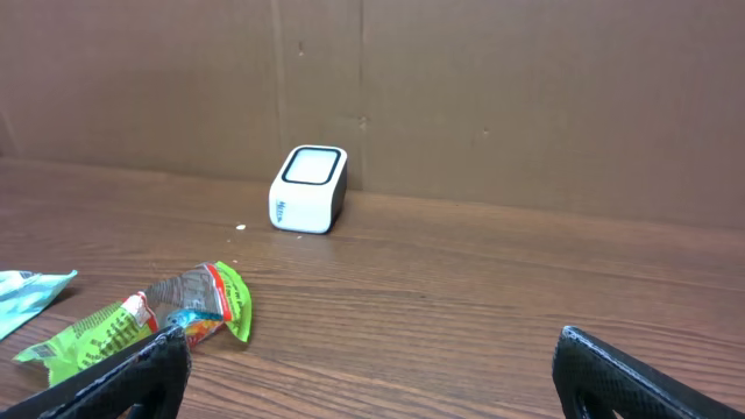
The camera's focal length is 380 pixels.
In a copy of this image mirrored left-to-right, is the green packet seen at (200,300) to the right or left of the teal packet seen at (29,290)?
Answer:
left
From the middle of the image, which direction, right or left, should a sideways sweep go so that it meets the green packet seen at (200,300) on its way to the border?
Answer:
left
